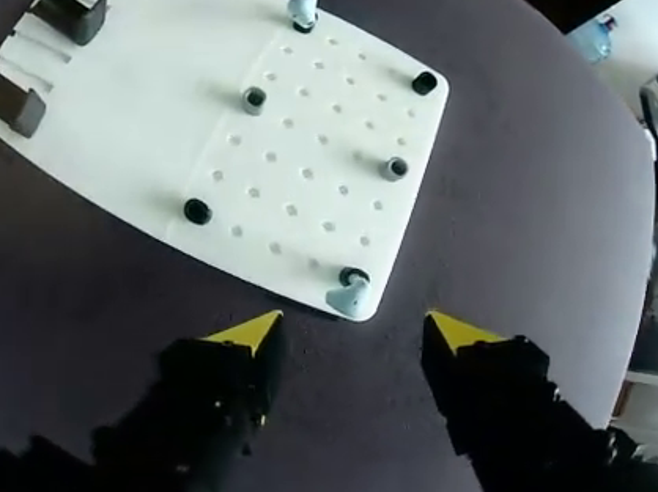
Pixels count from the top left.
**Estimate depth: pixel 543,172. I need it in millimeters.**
approx. 218 mm

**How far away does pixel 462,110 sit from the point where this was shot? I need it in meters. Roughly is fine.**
approx. 0.20 m

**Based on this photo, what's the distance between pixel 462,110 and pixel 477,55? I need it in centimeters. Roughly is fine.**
approx. 6 cm

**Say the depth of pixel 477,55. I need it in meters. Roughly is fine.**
approx. 0.20 m

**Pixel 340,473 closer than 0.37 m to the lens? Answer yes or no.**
yes

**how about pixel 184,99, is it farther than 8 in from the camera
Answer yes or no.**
no

